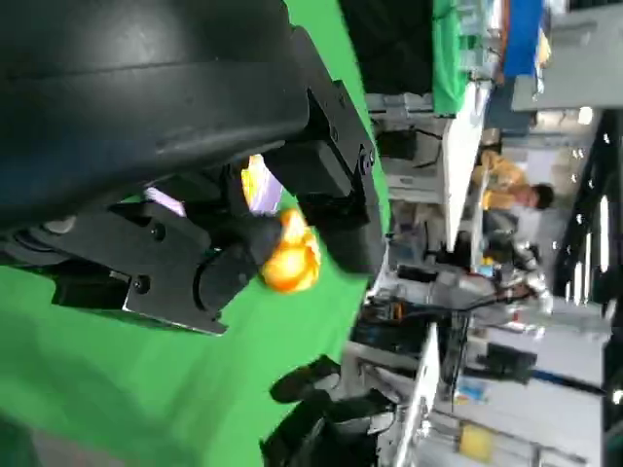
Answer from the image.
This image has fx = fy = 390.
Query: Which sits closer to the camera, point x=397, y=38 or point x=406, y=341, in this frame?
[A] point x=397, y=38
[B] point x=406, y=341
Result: A
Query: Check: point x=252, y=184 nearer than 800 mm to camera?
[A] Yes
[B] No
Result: A
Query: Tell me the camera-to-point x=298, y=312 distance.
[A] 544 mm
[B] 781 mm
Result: A
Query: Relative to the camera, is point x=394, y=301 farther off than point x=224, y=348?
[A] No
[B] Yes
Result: B
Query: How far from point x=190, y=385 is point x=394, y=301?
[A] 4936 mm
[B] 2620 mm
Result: B
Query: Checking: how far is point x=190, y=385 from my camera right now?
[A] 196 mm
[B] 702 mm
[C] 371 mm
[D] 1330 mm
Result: C
